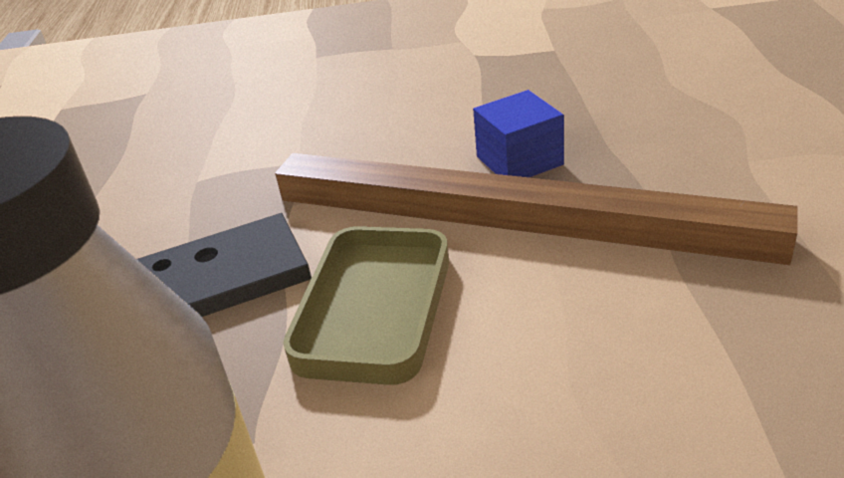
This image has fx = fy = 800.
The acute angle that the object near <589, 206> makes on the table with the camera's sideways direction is 20 deg.
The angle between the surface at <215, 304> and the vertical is 0 deg.
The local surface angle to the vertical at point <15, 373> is 21 deg.
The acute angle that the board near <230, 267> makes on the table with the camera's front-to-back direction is 72 deg.
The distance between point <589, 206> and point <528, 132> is 5 centimeters.
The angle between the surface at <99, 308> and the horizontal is 69 deg.
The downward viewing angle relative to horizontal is 37 deg.
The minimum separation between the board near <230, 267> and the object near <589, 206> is 2 centimeters.
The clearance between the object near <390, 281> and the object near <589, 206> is 2 centimeters.
